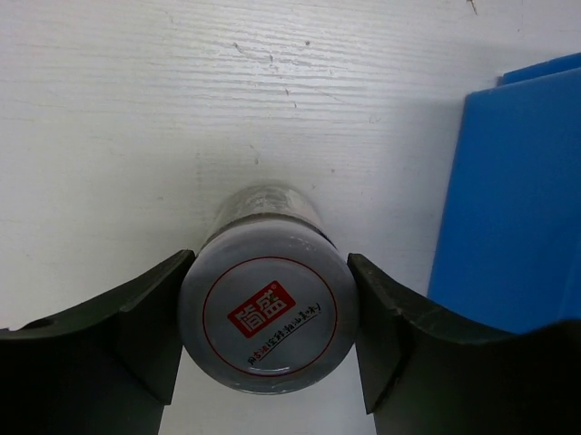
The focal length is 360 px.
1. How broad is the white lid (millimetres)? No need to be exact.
Around 57 mm across.
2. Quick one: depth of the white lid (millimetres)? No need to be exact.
It's roughly 113 mm from the lens.
